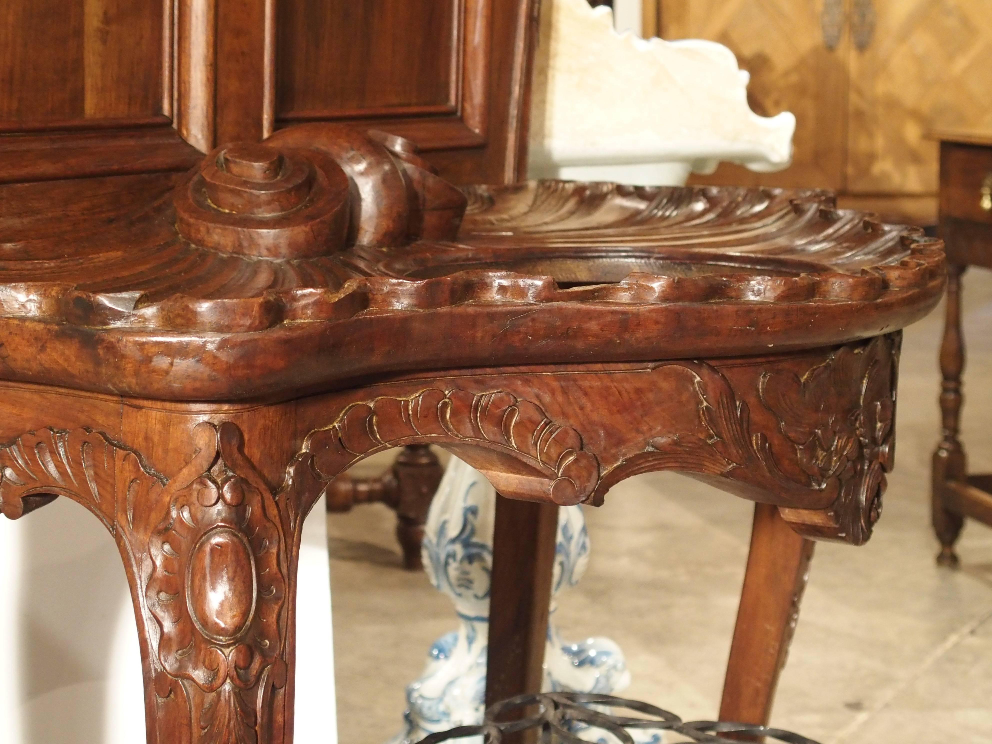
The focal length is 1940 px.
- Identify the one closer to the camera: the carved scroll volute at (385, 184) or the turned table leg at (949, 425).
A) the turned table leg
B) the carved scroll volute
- B
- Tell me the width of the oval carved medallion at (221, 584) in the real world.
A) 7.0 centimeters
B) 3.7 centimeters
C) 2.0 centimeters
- B
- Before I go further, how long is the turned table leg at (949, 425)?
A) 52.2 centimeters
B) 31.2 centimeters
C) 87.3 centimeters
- A
